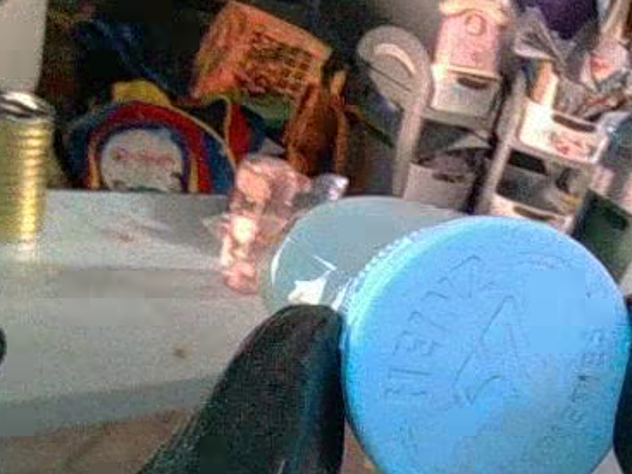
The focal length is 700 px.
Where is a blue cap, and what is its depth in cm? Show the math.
Pixel: (484, 354)
Endpoints: (343, 368), (624, 368)
Size in pixels = 624 - 343 = 281 px
Actual size ≈ 3.7 cm
Depth = focal length · actual size / size in pixels = 700 · 3.7 / 281 = 9.2 cm
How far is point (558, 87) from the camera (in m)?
1.394
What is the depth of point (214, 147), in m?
1.297
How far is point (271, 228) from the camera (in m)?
0.926
